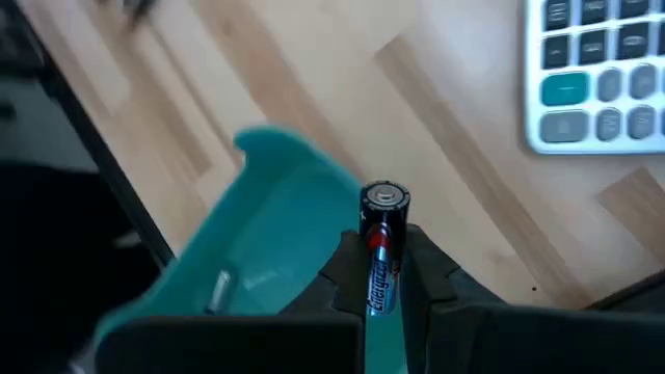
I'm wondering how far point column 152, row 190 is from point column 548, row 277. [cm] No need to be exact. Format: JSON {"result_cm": 31}
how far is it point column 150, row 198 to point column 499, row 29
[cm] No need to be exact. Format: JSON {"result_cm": 30}
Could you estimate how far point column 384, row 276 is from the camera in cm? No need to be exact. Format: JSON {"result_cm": 9}
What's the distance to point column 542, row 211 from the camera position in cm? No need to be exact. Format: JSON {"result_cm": 21}
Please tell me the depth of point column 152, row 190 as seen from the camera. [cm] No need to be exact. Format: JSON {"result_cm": 29}
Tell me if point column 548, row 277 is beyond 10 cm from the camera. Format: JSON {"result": true}
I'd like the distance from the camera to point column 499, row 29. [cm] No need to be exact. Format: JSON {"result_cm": 21}
